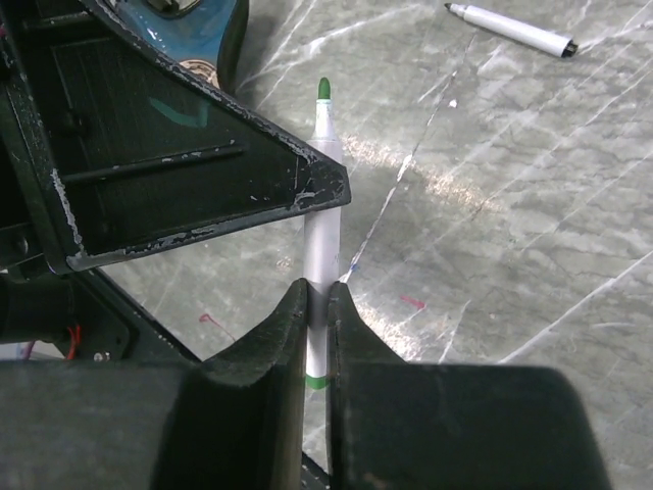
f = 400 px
Question: Report the depth value at the surface at column 173, row 111. Roughly is fine. Reply in plain English.
Answer: Approximately 5 inches.

Question: I'd like to know which is nearer the camera: the surface at column 606, row 188 or the surface at column 124, row 198. Reply in plain English.
Answer: The surface at column 124, row 198 is nearer the lens.

Question: How much distance separates the camera from the surface at column 270, row 186? Roughly is fine. Reply in plain English.
Answer: 5 inches from the camera.

Question: The surface at column 632, row 328 vs the surface at column 375, row 335, which is nearer the lens? Reply in plain English.
Answer: Closer: the surface at column 375, row 335

Question: Distance between the surface at column 173, row 111 and the surface at column 263, row 294 please
Roughly is fine. Reply in plain English.
Answer: Roughly 8 inches.

Question: What's the distance from my viewpoint to the surface at column 263, row 294? Roughly is fine. Reply in plain English.
Answer: I'd say 12 inches.

Question: distance from the surface at column 375, row 335 to the surface at column 124, row 198? Roughly is fine. Reply in plain English.
Answer: Straight line: 3 inches.

Question: how far apart the surface at column 270, row 186 and the surface at column 632, row 328
Roughly is fine. Reply in plain English.
Answer: Roughly 8 inches.

